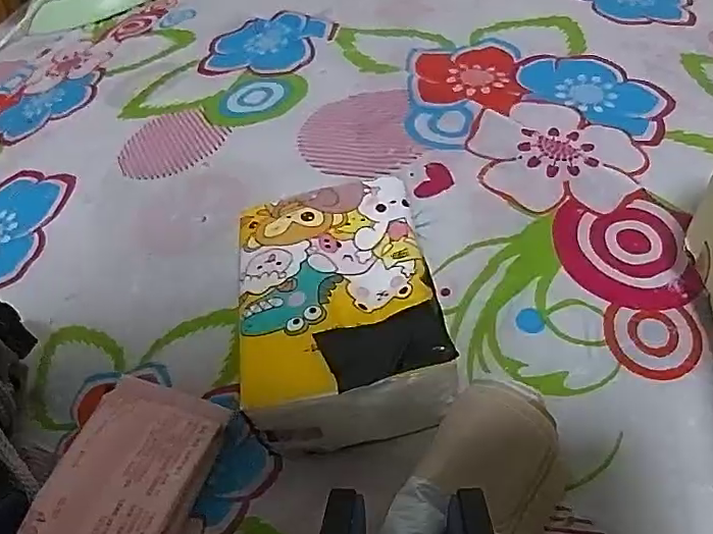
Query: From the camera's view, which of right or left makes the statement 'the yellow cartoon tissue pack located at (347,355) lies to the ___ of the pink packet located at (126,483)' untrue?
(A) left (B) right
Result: (A)
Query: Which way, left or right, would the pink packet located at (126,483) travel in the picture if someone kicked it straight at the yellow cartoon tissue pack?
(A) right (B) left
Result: (A)
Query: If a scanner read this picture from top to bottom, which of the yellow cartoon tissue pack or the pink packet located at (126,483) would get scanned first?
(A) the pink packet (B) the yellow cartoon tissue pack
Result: (B)
